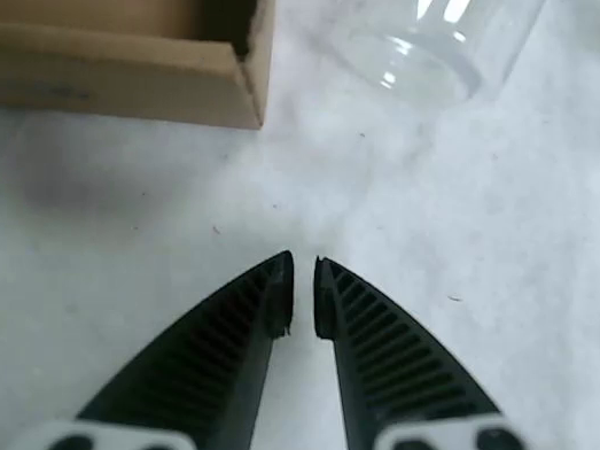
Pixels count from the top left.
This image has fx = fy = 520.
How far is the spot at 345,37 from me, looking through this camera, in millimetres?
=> 155 mm
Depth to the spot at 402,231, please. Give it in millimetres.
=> 154 mm
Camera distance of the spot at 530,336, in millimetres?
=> 152 mm
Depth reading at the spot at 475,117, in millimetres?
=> 155 mm
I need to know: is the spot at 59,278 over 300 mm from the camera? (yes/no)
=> No
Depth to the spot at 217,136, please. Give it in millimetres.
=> 155 mm
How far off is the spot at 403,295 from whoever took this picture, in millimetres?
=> 153 mm
